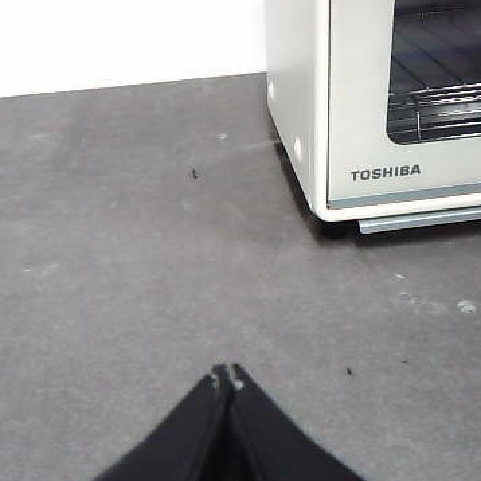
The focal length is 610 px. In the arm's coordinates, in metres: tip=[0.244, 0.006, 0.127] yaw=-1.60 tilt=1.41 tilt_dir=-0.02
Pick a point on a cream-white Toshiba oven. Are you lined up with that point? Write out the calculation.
Cream-white Toshiba oven: at (384, 86)
Going straight down, the gripper lands: below the picture
Error right in the picture: about 0.086 m
Error up in the picture: about 0.243 m
Picture right, in the arm's axes = (cos(yaw), sin(yaw)) = (cos(-1.60), sin(-1.60)) = (-0.029, -1.000)
Picture up, in the arm's axes = (-sin(yaw), cos(yaw)) = (1.000, -0.029)
Move = error right * picture right + error up * picture up = 0.086 * (-0.029, -1.000) + 0.243 * (1.000, -0.029) = (0.241, -0.093) m
Target = tip + move = (0.244, 0.006) + (0.241, -0.093) = (0.485, -0.087) m
Length of the move = sqrt(0.241^2 + (-0.093)^2) = 0.258 m
Lined up (within 0.02 m)? 0.258 >= 0.02, so no
